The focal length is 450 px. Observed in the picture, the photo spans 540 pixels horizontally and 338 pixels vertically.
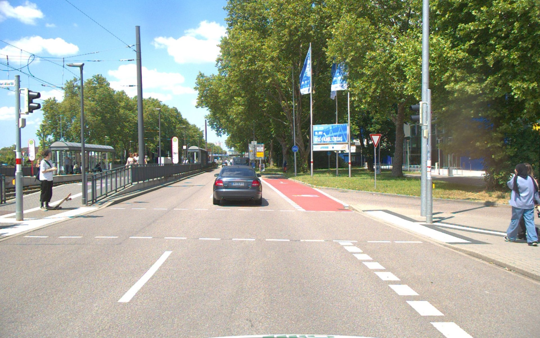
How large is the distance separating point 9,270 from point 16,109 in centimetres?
641

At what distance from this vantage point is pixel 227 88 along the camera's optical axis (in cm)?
5021

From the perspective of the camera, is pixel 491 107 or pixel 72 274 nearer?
pixel 72 274

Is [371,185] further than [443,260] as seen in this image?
Yes

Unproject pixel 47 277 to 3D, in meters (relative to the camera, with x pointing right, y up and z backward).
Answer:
(-2.98, -1.39, -5.96)

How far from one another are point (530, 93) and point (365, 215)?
33.9ft

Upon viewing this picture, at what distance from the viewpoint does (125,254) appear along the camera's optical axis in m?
7.47

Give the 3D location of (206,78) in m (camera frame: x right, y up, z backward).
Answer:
(-9.81, 12.08, -65.35)

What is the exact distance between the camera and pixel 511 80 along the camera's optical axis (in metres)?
19.2

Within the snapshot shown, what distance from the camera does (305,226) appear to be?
1117 cm

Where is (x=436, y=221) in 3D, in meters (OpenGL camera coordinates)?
(4.49, -1.46, -12.61)

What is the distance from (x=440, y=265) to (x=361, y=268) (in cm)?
130

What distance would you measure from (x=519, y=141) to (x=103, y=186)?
1854 cm

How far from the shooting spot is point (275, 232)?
10.2m

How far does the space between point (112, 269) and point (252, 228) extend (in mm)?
4586

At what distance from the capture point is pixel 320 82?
45.6 meters

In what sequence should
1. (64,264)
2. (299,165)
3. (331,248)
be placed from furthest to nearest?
(299,165) > (331,248) > (64,264)

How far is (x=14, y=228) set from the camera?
33.4 ft

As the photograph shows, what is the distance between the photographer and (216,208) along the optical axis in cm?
1534

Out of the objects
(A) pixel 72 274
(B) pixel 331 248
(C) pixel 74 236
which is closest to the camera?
(A) pixel 72 274

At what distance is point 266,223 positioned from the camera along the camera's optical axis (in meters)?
11.6

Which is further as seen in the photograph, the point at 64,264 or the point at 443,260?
the point at 443,260

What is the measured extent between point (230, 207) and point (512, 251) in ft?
32.2
